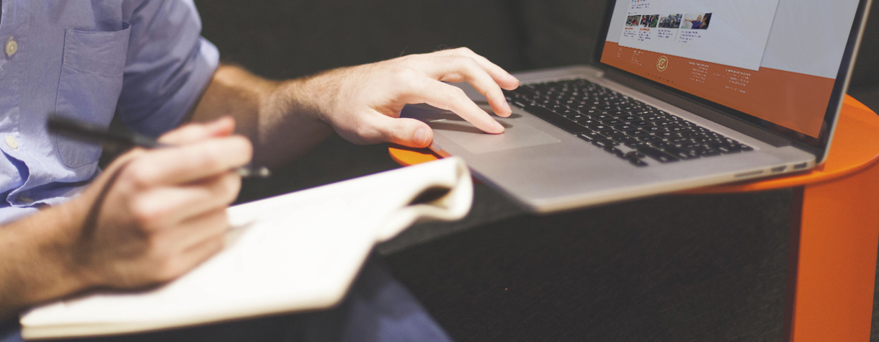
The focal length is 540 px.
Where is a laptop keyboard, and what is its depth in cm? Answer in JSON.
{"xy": [619, 123], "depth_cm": 50.9}
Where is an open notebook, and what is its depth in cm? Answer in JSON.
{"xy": [274, 255], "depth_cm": 32.0}
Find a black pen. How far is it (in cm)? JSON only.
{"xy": [126, 139], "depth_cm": 29.6}
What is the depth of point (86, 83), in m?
0.574
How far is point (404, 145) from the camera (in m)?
0.495
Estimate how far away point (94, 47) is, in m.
0.573
